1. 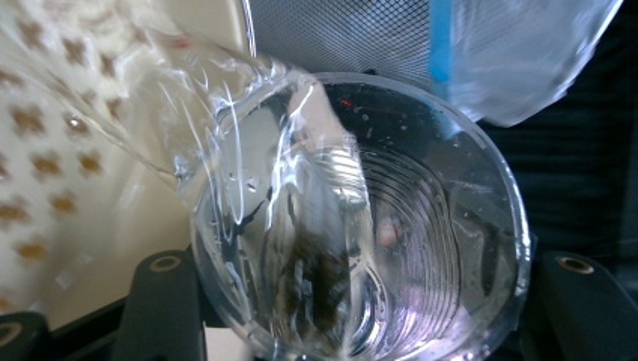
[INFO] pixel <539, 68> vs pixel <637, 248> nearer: Pixel <539, 68>.
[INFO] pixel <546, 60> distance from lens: 18.6 cm.
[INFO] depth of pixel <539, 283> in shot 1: 6.9 cm.
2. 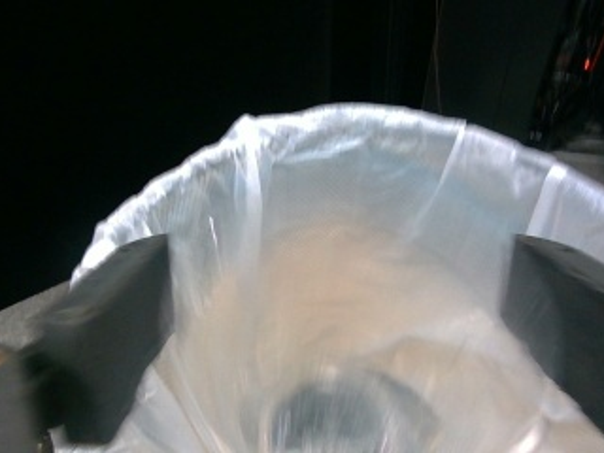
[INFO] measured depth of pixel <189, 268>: 23.1 cm.
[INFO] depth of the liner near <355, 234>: 29.1 cm.
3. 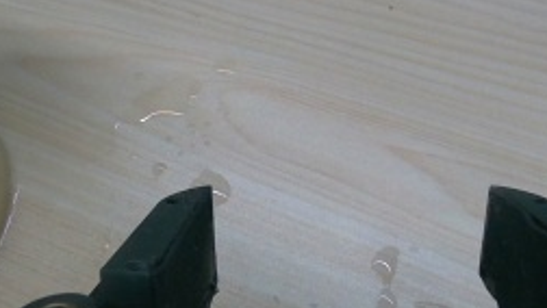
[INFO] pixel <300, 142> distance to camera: 17.4 cm.
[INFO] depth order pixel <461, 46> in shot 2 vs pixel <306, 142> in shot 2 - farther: Pixel <461, 46> in shot 2.
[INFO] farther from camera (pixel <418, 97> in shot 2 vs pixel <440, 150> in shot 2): Pixel <418, 97> in shot 2.
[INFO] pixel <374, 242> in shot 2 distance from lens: 29.0 cm.
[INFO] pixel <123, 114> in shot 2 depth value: 98.8 cm.
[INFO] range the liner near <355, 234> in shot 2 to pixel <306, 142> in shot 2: 8.0 cm.
